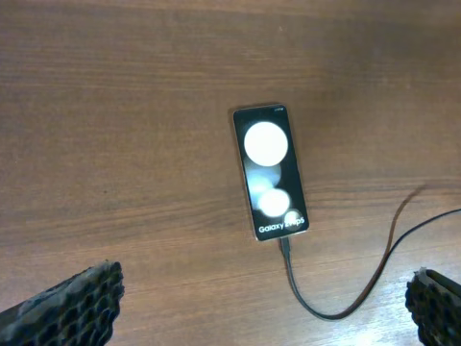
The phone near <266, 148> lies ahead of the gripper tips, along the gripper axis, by 29.9 centimeters.
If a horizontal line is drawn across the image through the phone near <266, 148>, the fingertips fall below it.
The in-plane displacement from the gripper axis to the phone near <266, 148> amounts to 0.7 centimeters to the left and 7.4 centimeters down.
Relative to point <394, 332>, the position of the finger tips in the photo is higher.
